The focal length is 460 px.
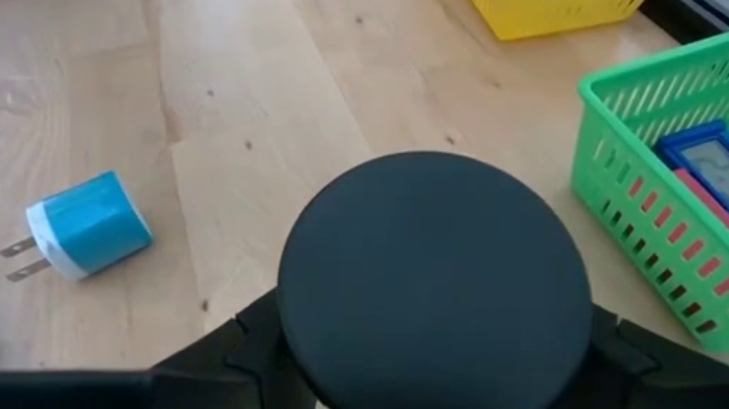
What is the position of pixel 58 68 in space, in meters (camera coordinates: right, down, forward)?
(-0.176, -0.078, 0.262)

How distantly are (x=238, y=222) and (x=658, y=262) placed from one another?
0.17 m

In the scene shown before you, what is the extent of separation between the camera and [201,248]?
197mm

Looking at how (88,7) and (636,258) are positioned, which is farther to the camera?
(88,7)

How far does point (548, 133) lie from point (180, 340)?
0.639 ft

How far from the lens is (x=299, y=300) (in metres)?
0.07

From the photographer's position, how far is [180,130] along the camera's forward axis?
0.771 ft

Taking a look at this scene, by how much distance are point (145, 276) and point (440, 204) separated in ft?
0.52

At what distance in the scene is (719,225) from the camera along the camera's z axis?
0.14m

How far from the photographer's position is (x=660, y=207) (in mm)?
158

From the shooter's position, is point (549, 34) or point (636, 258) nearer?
point (636, 258)

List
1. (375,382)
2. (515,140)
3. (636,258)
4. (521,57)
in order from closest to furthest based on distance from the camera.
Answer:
(375,382), (636,258), (515,140), (521,57)

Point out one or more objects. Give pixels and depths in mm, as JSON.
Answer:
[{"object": "blue plug adapter", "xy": [85, 224], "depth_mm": 171}, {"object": "black cap", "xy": [435, 280], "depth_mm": 66}]

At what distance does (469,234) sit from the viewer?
0.07 metres

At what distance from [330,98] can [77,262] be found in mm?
142

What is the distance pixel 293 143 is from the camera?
231mm

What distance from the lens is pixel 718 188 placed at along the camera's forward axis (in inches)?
7.75

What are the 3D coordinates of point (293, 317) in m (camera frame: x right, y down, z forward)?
(-0.010, 0.016, 0.064)
